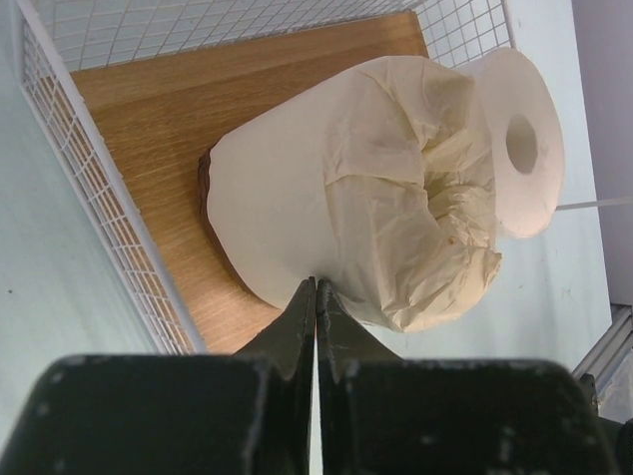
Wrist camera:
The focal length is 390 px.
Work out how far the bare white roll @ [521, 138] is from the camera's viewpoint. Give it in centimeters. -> about 23.7 cm
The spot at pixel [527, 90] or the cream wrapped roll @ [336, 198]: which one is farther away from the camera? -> the spot at pixel [527, 90]
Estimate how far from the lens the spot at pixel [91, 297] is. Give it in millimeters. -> about 192 mm
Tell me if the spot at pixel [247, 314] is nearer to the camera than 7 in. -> no
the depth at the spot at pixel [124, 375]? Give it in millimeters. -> about 34 mm
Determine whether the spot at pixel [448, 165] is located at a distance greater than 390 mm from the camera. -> no
